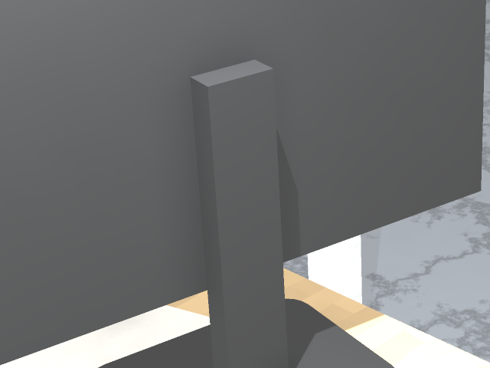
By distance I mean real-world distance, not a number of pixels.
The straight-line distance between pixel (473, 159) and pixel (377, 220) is 10.8 centimeters.
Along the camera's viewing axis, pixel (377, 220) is 105.5 centimeters out.
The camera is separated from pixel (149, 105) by 89.6 centimeters.
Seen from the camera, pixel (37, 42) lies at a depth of 83.2 centimeters.
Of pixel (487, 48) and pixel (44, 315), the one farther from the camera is pixel (487, 48).
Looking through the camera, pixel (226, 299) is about 96.1 centimeters away.
